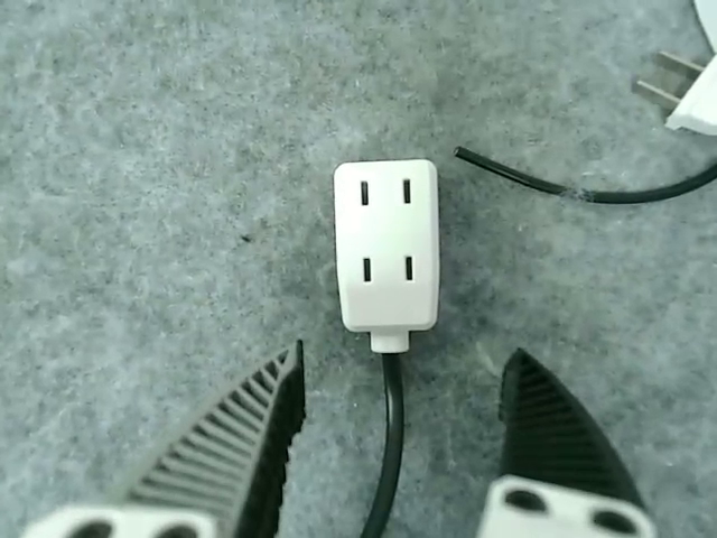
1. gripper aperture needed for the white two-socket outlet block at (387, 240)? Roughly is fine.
0.03 m.
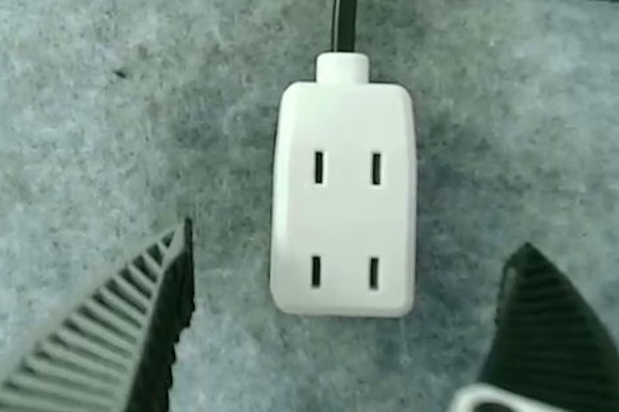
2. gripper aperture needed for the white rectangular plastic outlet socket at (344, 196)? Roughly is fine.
0.03 m.
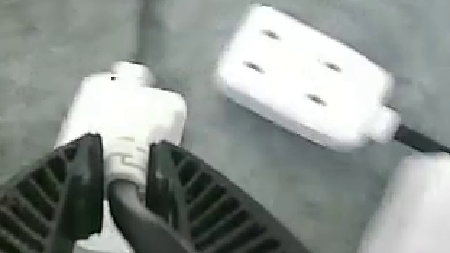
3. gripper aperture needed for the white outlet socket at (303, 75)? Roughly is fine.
0.03 m.
